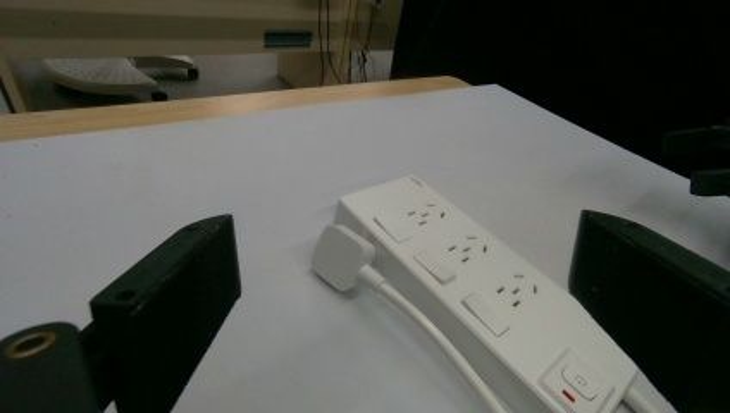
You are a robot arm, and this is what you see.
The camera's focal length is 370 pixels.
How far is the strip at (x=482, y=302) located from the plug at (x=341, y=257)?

3.7in.

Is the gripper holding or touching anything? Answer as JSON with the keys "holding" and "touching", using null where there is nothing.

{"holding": null, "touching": null}

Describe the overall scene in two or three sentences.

A white power strip with several outlets and switches lies on a pale tabletop, with a white plug and its cord beside it. Dark gripper parts reach in from the left and right sides. Behind the table are some hanging cables, the base of a chair on casters, and a dark area at the upper right.

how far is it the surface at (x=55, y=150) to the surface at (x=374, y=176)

10.8in.

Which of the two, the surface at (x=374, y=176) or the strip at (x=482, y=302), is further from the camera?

The surface at (x=374, y=176).

